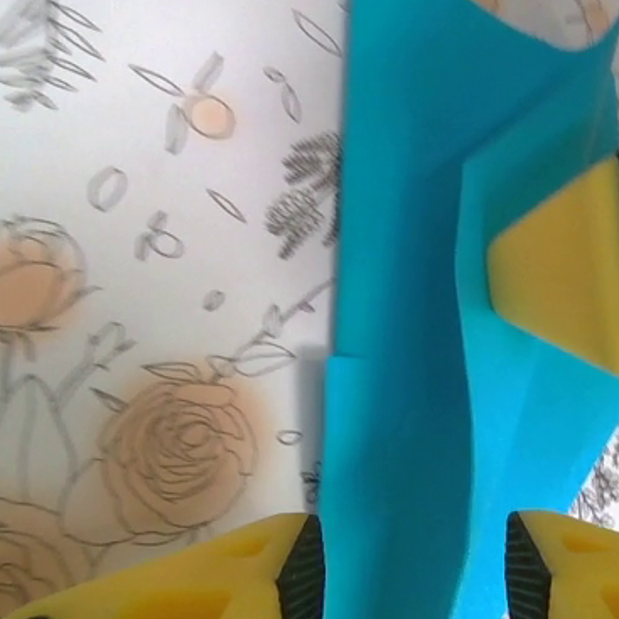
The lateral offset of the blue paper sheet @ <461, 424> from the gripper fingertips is 1.1cm right.
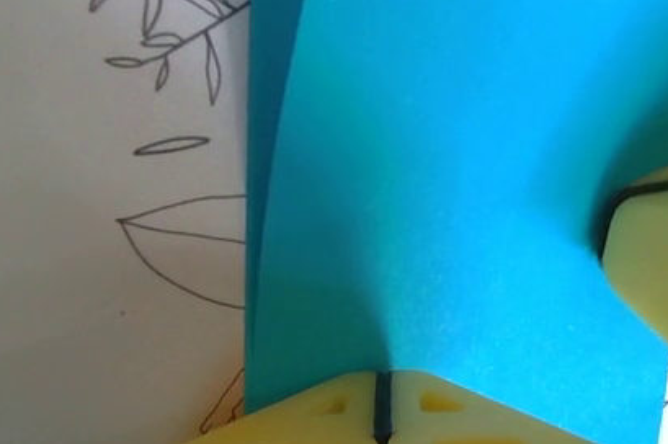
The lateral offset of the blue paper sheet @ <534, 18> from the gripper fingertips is 2.2cm right.
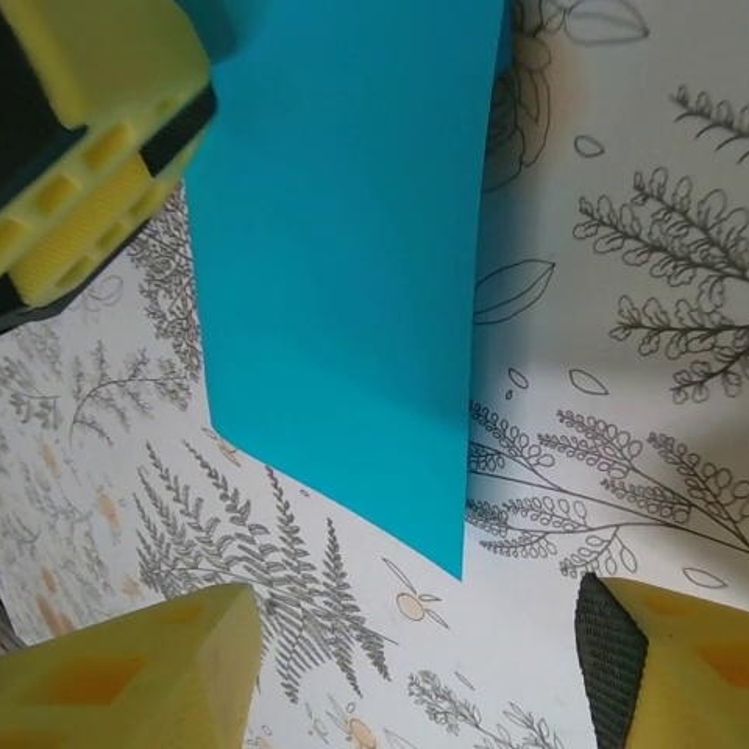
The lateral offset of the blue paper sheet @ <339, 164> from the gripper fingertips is 1.6cm left.
